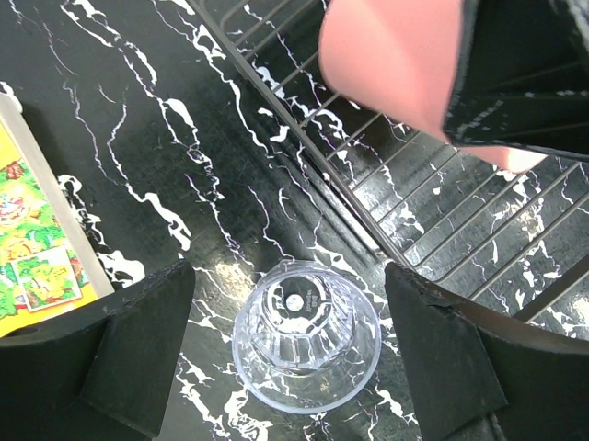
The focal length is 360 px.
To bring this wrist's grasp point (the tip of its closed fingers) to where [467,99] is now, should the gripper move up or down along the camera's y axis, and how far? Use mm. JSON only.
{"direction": "up", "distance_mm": 65}

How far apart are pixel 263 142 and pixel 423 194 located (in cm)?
13.4

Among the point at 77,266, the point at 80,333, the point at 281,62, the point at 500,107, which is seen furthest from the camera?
the point at 281,62

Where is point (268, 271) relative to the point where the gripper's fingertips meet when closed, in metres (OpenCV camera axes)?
(-0.020, 0.019, 0.136)

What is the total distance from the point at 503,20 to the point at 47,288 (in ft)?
0.97

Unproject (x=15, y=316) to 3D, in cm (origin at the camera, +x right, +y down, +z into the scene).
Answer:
(-19.8, 6.6, 25.1)

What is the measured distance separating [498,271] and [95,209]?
0.33 meters

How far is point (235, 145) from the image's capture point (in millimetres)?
276

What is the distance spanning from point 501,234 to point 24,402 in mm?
321

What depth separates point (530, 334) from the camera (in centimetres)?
7.6

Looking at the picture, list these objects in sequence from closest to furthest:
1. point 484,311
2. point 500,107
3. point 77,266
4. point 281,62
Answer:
1. point 484,311
2. point 500,107
3. point 77,266
4. point 281,62

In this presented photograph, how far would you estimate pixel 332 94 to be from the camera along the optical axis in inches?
10.96

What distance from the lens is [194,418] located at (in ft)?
0.95

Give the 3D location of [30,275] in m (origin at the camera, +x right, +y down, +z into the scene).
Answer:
(-0.186, 0.036, 0.249)

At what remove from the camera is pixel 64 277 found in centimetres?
25.1

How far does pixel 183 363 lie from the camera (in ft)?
0.94

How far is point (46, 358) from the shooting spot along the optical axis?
0.201 ft

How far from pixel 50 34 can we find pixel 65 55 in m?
0.02

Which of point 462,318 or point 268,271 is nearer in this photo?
point 462,318

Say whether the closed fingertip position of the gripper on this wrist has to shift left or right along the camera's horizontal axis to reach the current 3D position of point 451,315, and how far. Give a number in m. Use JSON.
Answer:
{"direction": "right", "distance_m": 0.042}

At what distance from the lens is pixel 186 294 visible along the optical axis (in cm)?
14.1

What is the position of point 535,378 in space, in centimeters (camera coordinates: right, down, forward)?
(4.0, 2.6, 6.0)

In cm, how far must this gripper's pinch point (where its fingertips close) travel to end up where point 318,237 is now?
13.8

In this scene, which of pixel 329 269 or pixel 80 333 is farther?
pixel 329 269

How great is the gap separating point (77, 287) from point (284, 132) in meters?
0.19

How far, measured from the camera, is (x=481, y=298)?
0.983ft
